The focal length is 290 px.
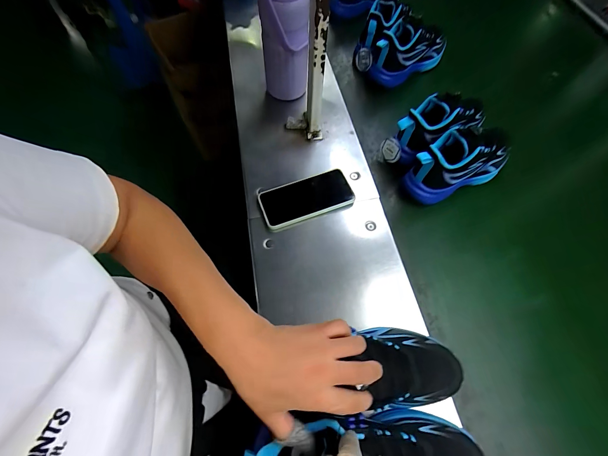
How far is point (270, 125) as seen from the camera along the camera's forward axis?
63.2 centimetres

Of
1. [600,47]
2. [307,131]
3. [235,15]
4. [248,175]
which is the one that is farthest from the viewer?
[600,47]

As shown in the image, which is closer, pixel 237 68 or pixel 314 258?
pixel 314 258

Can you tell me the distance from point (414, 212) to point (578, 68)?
973 millimetres

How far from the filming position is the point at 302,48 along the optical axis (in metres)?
0.523

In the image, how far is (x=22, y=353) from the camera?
0.133 meters

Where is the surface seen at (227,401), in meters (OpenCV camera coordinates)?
(-0.099, 0.227, 0.373)

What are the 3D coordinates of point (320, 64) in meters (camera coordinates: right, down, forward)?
(0.027, -0.261, 0.457)

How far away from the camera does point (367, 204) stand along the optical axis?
518mm

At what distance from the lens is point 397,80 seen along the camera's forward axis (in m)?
0.673

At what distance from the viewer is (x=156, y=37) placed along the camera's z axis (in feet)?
3.439

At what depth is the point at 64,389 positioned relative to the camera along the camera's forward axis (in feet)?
0.513

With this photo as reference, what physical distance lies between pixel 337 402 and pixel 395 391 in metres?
0.092

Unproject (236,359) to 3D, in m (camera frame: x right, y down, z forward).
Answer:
(-0.058, 0.112, 0.244)

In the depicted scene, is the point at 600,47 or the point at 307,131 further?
the point at 600,47

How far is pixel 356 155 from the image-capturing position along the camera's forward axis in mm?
566

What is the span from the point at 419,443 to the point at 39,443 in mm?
320

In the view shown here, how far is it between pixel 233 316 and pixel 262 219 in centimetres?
25.4

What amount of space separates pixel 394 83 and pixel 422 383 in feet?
2.094

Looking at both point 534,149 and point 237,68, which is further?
point 534,149

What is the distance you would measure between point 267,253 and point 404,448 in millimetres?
305

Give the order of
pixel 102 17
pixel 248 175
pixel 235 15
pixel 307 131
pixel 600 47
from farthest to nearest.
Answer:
1. pixel 102 17
2. pixel 600 47
3. pixel 235 15
4. pixel 307 131
5. pixel 248 175

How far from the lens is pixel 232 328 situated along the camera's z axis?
26.0 centimetres
